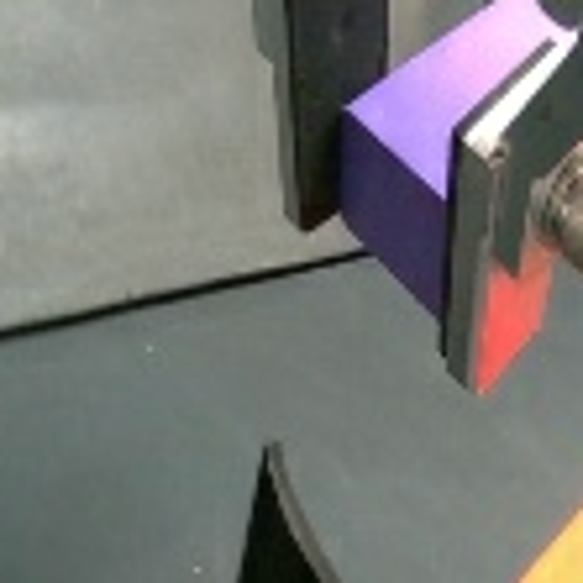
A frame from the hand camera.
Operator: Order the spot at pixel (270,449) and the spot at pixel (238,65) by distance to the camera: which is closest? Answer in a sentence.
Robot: The spot at pixel (270,449) is nearer.
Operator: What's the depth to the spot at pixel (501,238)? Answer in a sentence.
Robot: That's 13.0cm.
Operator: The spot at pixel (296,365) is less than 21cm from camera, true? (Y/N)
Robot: N
